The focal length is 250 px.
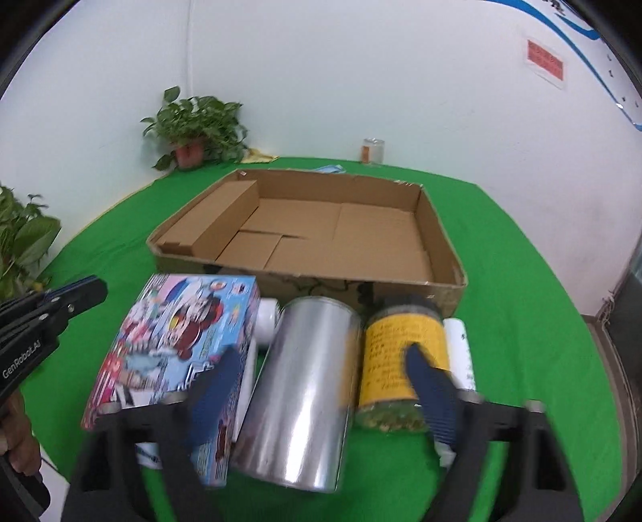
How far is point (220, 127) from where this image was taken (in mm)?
751

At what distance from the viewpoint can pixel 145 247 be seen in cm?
38.9

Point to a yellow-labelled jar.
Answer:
(401, 349)

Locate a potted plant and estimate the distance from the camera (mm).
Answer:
[197,129], 669 mm

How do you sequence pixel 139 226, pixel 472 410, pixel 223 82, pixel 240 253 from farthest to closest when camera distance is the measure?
pixel 223 82 → pixel 139 226 → pixel 240 253 → pixel 472 410

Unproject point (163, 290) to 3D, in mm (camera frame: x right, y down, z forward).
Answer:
(-137, 10, 183)

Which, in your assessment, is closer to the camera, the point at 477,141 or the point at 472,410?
the point at 472,410

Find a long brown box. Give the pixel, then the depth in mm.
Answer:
(225, 217), 370 mm

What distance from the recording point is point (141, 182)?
0.700m

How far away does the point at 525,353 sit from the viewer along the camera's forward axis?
224 millimetres

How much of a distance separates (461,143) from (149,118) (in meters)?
1.164

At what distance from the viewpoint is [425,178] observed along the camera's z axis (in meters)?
0.756

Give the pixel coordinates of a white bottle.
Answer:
(462,353)

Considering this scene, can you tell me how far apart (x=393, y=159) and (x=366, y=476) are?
37.56 inches

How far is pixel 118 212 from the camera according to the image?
54.2 cm

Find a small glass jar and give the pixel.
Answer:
(372, 151)

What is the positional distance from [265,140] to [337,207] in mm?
610

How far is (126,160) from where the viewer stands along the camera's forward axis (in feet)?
1.947

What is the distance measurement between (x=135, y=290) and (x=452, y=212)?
676 mm

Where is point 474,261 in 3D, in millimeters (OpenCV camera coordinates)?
(272, -32, 375)

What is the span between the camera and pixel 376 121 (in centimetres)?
75.5

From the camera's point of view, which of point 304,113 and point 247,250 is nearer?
point 247,250

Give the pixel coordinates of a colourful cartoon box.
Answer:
(181,321)
